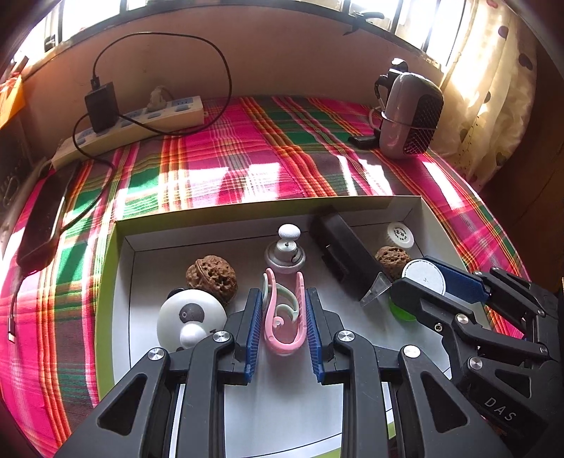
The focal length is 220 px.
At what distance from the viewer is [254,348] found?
0.264 ft

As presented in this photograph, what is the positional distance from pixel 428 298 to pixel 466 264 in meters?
0.145

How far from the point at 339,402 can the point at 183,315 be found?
0.099m

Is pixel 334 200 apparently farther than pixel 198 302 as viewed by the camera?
Yes

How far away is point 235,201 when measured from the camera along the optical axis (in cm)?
17.4

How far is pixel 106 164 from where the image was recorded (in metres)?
0.194

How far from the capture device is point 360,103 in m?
0.429

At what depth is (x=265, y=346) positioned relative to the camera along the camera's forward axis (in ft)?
0.371

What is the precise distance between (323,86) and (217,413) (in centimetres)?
51.2

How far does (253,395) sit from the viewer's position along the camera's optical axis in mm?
96

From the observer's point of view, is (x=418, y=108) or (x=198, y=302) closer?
(x=198, y=302)

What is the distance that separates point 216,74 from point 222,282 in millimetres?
377

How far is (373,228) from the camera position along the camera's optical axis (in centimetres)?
17.5

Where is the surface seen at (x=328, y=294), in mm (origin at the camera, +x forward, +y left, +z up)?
(137, -30, -36)

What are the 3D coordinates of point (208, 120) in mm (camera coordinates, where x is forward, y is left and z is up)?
(267, 106, 172)

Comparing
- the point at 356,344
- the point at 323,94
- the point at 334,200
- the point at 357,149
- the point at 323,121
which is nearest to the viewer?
the point at 356,344

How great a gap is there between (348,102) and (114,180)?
1.584ft

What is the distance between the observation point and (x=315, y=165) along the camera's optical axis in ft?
0.721

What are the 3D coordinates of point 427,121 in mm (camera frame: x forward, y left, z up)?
(216, -200, 162)

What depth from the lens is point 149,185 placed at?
0.175 meters

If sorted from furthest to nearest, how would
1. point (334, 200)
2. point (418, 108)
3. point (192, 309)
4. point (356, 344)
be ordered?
point (418, 108), point (334, 200), point (192, 309), point (356, 344)

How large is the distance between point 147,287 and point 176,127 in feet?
0.729

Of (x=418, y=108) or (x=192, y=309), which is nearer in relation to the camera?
(x=192, y=309)
